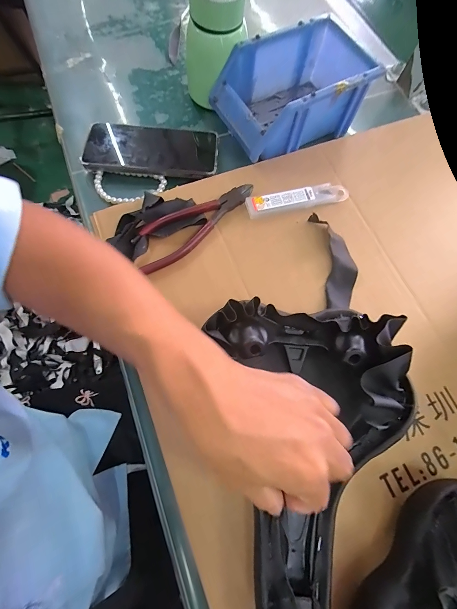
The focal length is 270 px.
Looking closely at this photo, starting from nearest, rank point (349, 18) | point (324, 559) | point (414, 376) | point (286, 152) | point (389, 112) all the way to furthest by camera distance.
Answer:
point (324, 559)
point (414, 376)
point (286, 152)
point (389, 112)
point (349, 18)

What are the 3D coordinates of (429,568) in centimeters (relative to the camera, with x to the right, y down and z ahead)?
(13.9, 18.4, 19.0)

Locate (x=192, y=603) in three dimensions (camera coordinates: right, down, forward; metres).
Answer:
(-0.031, 0.255, 0.232)

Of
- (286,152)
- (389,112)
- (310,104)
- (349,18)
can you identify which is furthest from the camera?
(349,18)

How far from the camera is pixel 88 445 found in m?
0.34

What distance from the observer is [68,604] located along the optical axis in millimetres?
235

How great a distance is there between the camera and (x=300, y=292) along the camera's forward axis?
298 millimetres

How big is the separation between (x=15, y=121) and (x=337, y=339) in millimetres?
1792

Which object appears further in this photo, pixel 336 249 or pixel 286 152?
pixel 286 152

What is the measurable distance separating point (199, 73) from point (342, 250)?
31.9 cm

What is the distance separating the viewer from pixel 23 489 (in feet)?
0.76

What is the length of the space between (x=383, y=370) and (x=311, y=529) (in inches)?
5.05

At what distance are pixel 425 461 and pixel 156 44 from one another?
0.67 meters

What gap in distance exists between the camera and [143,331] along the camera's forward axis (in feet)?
0.52

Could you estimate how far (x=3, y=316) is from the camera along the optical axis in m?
0.94

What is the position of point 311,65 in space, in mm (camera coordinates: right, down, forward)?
(121, -346, 395)

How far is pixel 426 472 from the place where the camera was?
246 millimetres

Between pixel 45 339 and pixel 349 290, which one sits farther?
pixel 45 339

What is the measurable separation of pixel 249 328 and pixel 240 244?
12.9cm

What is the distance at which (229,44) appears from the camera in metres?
0.34

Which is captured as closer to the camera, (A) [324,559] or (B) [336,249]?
(A) [324,559]

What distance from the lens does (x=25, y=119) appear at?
4.293 ft

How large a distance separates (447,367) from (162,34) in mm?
640
